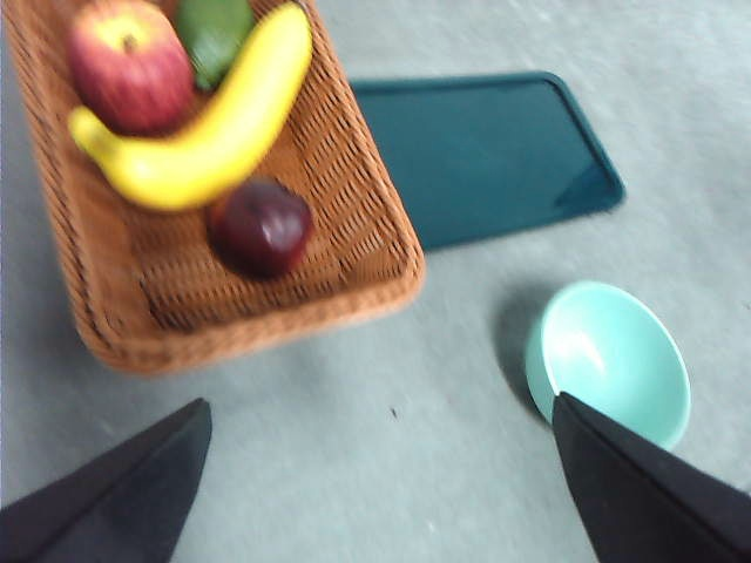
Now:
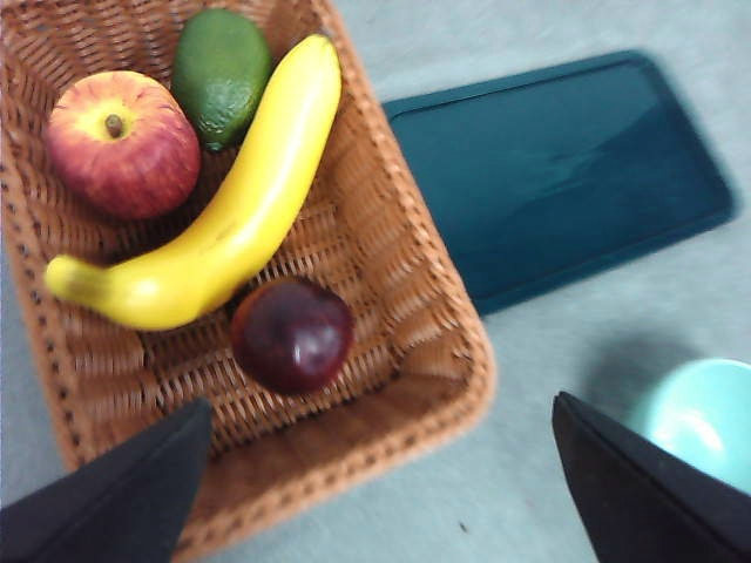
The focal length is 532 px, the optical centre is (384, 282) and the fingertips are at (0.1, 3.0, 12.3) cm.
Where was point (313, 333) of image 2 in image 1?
[282, 215]
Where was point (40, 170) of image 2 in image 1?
[59, 75]
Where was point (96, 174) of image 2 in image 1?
[112, 74]
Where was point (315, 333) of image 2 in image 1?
[283, 216]
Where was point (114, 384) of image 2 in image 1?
[108, 255]
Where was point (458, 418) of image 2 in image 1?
[393, 296]
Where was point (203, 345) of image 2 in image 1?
[182, 241]
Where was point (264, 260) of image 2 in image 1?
[240, 176]
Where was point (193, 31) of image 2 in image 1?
out of view
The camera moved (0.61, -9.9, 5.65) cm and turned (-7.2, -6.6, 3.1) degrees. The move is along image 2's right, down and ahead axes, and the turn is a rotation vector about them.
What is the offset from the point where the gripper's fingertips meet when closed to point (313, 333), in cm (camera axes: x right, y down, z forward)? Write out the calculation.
Same point in image 1: (282, 215)
Lens distortion: small
With the camera's turn undone = (282, 215) rotated by (7.2, 6.6, -3.1) degrees = (338, 151)
Shift in y = 151 - 333 = -182 px
Pixels from centre = 151 - 282 = -131 px
Depth = (focal length × move down - pixels from centre × move ahead) / shift = (532 × (-9.9) - (-131) × 5.65) / (-182) = (-5266.8 - (-740.15)) / (-182) = -4526.65 / (-182) = 24.9 cm
Right of the camera = (x - centre x) × depth / focal length = (313 - 384) × 24.9 / 532 = -3.3 cm
Down from the camera = (y - centre y) × depth / focal length = (333 - 282) × 24.9 / 532 = 2.4 cm
From the fingertips = (right, down, depth) - fingertips = (-3.3, 2.4, 24.9) - (0.1, 3.0, 12.3) = (-3.4, -0.6, 12.6) cm
Between the fingers? no
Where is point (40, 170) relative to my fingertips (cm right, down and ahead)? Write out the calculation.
Same point in image 1: (59, 75)
Lens distortion: small
With the camera's turn undone = (59, 75) rotated by (7.2, 6.6, -3.1) degrees = (111, 27)
Shift in y = 27 - 170 = -143 px
Pixels from centre = 27 - 282 = -255 px
Depth = (focal length × move down - pixels from centre × move ahead) / shift = (532 × (-9.9) - (-255) × 5.65) / (-143) = (-5266.8 - (-1440.75)) / (-143) = -3826.05 / (-143) = 26.8 cm
Right of the camera = (x - centre x) × depth / focal length = (40 - 384) × 26.8 / 532 = -17.3 cm
Down from the camera = (y - centre y) × depth / focal length = (170 - 282) × 26.8 / 532 = -5.6 cm
From the fingertips = (right, down, depth) - fingertips = (-17.3, -5.6, 26.8) - (0.1, 3.0, 12.3) = (-17.4, -8.6, 14.5) cm
Between the fingers? no
